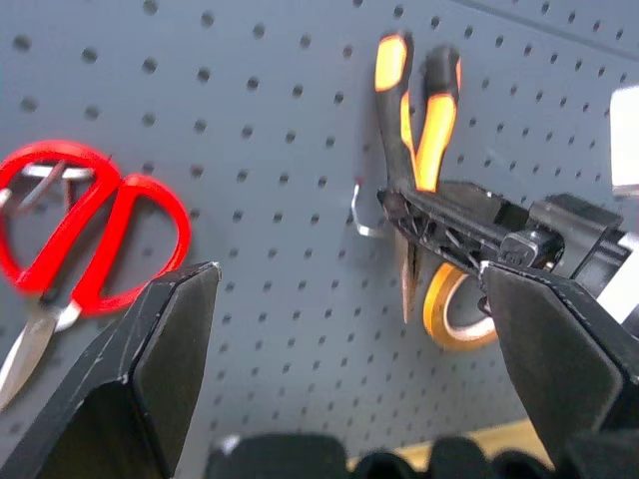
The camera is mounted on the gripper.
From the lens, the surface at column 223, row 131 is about 0.201 meters away.
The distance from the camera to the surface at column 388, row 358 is 0.315 meters.
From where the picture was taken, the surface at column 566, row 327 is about 0.074 meters away.
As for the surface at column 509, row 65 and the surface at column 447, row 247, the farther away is the surface at column 509, row 65.
